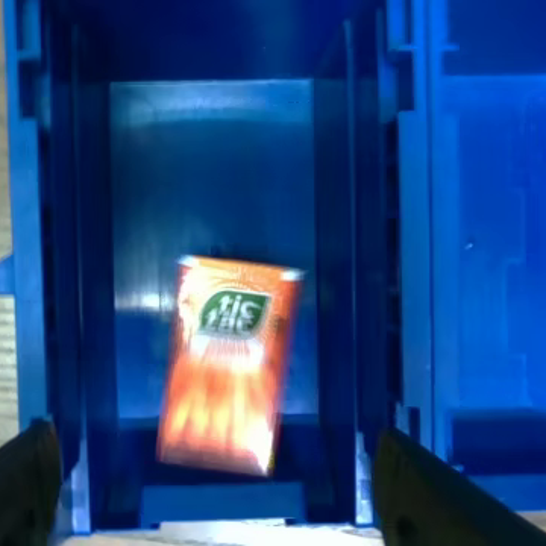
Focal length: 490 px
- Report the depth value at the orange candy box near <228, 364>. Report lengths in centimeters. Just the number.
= 16.3
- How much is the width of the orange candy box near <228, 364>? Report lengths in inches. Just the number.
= 1.5
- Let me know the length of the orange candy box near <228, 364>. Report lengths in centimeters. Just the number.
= 7.2
